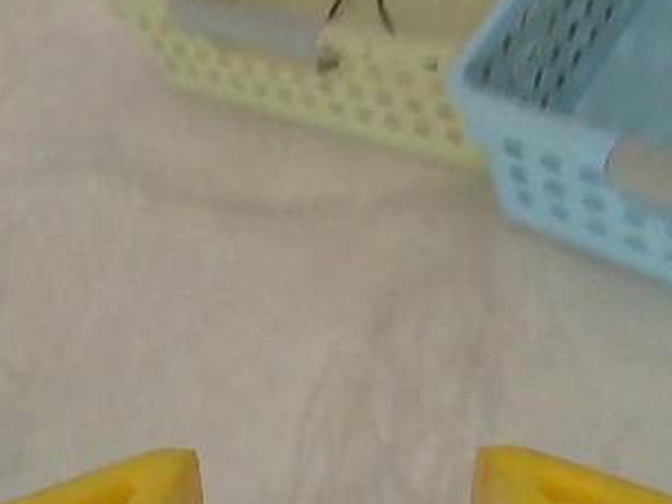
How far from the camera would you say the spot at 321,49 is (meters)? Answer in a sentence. From the viewpoint of this photo, the spot at 321,49 is 0.329 m away.
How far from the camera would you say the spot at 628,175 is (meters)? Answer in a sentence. From the viewpoint of this photo, the spot at 628,175 is 0.254 m away.
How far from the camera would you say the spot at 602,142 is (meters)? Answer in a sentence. From the viewpoint of this photo, the spot at 602,142 is 0.259 m away.
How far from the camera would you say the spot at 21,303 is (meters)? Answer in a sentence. From the viewpoint of this photo, the spot at 21,303 is 0.402 m away.
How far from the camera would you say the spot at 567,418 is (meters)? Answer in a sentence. From the viewpoint of this photo, the spot at 567,418 is 0.304 m away.
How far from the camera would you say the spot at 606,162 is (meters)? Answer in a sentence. From the viewpoint of this photo, the spot at 606,162 is 0.258 m away.
